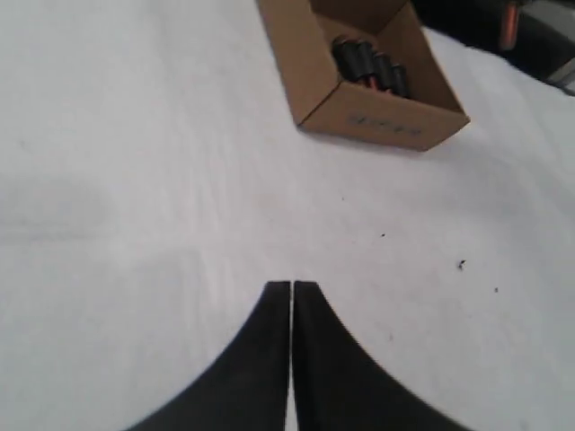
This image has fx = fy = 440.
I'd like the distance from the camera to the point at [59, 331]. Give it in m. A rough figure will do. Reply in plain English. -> The range from the camera to the point at [59, 331] is 0.18 m.
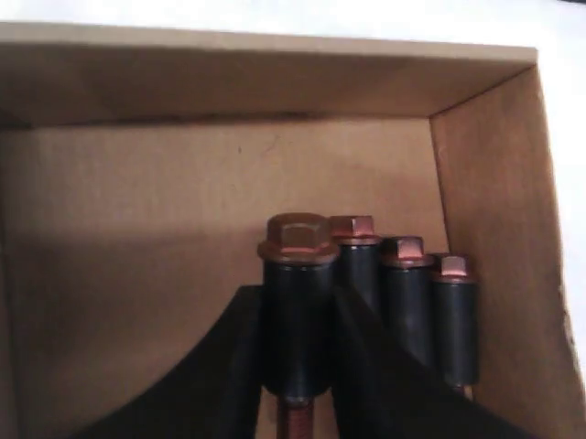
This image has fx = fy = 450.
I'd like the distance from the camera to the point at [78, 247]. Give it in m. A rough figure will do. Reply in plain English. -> The range from the camera to the point at [78, 247] is 0.13 m.
